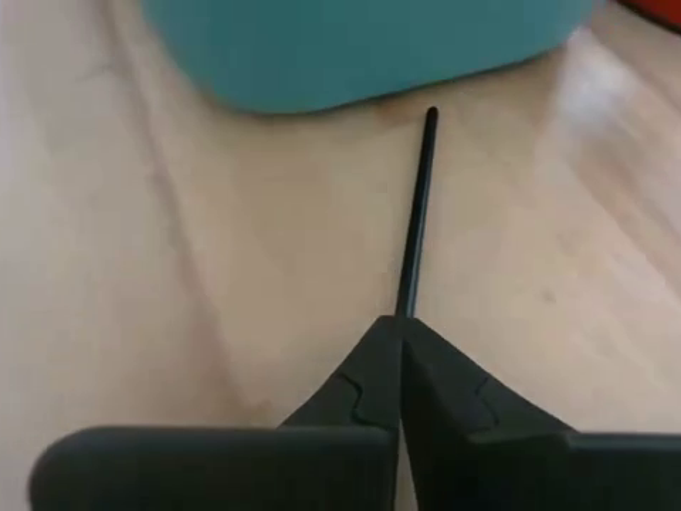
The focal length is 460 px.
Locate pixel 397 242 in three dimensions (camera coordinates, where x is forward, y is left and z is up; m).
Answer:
(0.141, -0.018, 0.004)

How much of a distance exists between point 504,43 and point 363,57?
5.3 cm

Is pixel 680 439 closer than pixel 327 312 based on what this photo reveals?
Yes

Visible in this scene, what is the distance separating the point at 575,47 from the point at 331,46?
110 millimetres

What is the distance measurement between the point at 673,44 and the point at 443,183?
12.5cm

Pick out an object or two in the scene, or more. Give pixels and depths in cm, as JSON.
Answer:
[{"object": "thin dark paintbrush", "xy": [416, 215], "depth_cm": 14.3}, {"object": "teal bin", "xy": [365, 57], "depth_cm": 15.0}]

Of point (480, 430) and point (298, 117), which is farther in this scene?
point (298, 117)

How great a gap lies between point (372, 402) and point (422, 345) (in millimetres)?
26

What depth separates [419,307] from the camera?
0.129 m

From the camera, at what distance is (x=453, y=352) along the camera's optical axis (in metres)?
0.083

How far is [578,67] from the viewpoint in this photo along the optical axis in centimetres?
17.8

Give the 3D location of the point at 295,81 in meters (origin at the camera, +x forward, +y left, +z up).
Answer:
(0.151, 0.014, 0.057)

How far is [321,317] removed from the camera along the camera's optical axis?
0.424ft

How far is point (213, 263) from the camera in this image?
0.459 feet

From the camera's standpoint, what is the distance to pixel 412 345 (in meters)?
0.087

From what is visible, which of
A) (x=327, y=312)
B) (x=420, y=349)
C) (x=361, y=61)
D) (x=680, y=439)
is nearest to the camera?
(x=680, y=439)

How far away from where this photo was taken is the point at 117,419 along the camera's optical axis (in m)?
0.118

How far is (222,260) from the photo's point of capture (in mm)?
140
